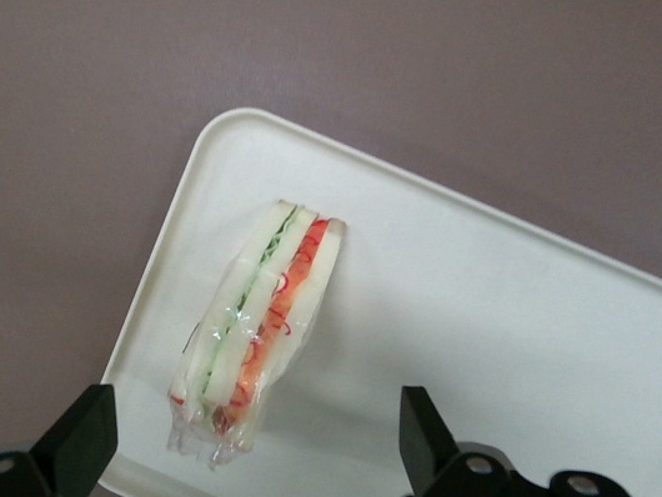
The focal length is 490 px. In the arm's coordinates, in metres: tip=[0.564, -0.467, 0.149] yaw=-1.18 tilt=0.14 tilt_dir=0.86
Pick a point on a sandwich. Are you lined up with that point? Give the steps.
Sandwich: pixel (259, 321)
Spot straight below the gripper: (286, 325)
Gap right in the picture ≈ -0.015 m
Gap up in the picture ≈ 0.003 m
Picture right, in the arm's axes = (cos(yaw), sin(yaw)) = (cos(-1.18), sin(-1.18)) = (0.381, -0.925)
Picture up, in the arm's axes = (-sin(yaw), cos(yaw)) = (0.925, 0.381)
Move = gap right × picture right + gap up × picture up = -0.015 × (0.381, -0.925) + 0.003 × (0.925, 0.381) = (-0.003, 0.015) m
Goal = tip + move = (0.564, -0.467) + (-0.003, 0.015) = (0.561, -0.452) m
Distance to move = √((-0.003)² + 0.015²) = 0.015 m
Lined up (within 0.02 m)? 0.015 < 0.02, so yes
